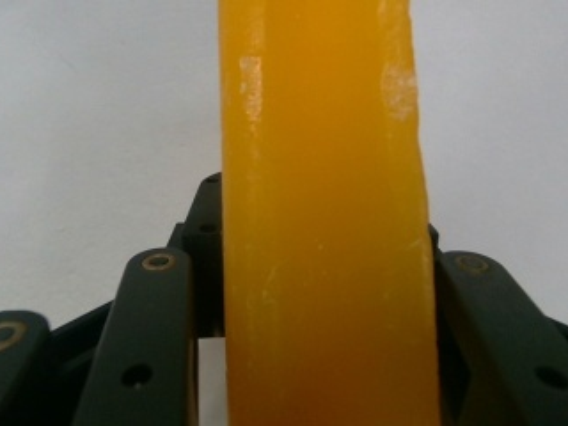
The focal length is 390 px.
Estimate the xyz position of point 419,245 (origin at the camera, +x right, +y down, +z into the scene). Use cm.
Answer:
(2.5, 0.6, 7.2)

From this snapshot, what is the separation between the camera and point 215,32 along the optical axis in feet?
0.469

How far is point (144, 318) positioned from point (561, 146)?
0.163 metres

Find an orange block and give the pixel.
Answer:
(327, 220)

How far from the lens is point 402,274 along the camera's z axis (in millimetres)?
70

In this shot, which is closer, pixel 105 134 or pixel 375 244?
pixel 375 244

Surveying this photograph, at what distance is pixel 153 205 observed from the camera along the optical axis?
13.5 cm

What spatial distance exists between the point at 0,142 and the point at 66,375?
0.107 m

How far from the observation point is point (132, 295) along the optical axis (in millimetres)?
67

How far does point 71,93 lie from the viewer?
0.136 m

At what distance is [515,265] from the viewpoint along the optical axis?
0.146m

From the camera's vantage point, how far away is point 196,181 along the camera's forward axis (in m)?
0.137

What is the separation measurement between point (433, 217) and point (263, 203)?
0.094 metres

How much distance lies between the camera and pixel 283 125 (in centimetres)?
7.2

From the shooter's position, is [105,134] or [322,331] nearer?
[322,331]

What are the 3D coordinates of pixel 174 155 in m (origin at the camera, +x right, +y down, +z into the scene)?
(-0.039, -0.021, 0.137)
